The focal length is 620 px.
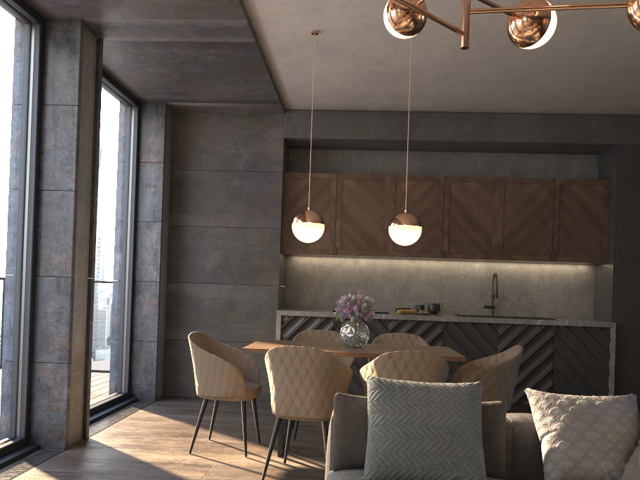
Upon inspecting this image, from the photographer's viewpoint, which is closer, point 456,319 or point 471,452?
point 471,452

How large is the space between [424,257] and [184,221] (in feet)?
8.41

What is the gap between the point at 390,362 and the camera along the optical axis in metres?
3.58

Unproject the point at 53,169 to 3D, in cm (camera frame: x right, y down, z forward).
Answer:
(-186, -49, 436)

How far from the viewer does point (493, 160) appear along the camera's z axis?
6912mm

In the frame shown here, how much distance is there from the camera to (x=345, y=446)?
108 inches

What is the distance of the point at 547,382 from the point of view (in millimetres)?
6126

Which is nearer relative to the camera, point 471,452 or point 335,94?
point 471,452

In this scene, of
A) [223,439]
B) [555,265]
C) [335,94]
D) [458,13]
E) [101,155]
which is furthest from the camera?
[555,265]

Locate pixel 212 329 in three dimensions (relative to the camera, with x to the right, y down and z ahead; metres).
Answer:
(-1.13, 0.94, 6.45)

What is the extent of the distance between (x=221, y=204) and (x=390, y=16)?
13.4 feet

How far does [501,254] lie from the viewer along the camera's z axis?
6473 mm

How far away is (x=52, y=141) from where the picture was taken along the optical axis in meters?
4.38

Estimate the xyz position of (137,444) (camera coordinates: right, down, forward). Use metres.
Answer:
(-1.33, 1.49, 4.41)

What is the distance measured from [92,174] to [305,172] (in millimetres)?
2818

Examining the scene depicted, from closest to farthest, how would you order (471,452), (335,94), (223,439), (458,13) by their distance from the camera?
(471,452) → (458,13) → (223,439) → (335,94)

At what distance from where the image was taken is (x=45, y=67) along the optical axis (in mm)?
4425

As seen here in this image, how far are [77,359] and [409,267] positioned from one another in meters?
3.71

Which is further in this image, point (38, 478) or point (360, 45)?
point (360, 45)

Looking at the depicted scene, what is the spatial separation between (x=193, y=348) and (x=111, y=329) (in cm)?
181

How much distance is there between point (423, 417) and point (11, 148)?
3.18m

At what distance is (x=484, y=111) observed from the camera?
21.2 ft

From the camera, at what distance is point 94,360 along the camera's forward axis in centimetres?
536
